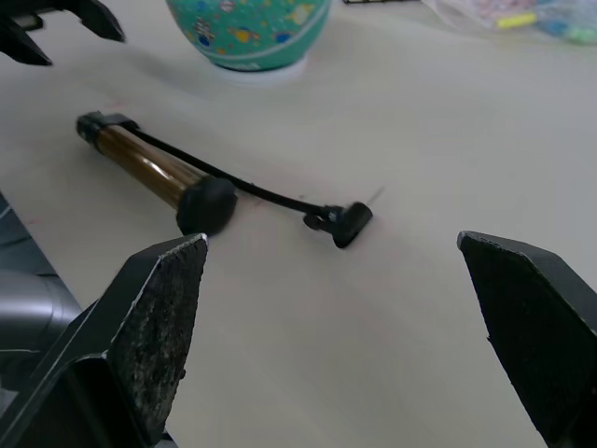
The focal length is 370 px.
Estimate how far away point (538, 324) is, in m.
0.070
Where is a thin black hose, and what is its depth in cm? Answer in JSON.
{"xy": [252, 189], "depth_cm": 27.5}
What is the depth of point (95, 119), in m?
0.324
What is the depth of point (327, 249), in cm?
23.5
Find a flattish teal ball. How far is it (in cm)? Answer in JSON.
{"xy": [243, 35], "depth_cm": 35.1}
